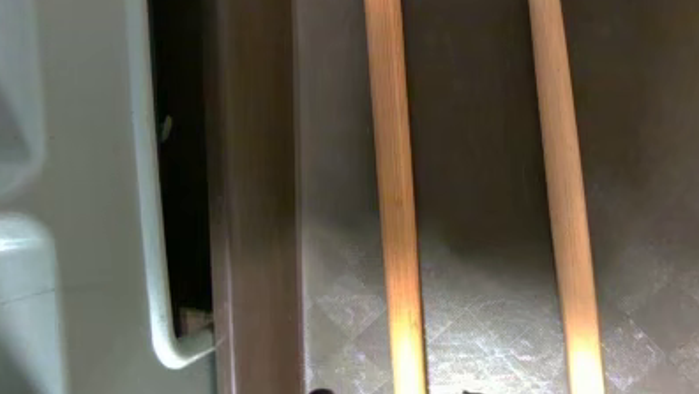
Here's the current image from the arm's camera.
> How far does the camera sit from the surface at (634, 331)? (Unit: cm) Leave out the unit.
11.9
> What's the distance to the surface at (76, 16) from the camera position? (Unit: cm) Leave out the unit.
9.0
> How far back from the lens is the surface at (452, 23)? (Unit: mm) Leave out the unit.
120
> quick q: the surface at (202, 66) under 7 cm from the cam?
no
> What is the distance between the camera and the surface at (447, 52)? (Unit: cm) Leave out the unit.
12.1
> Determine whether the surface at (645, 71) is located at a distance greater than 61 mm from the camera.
yes
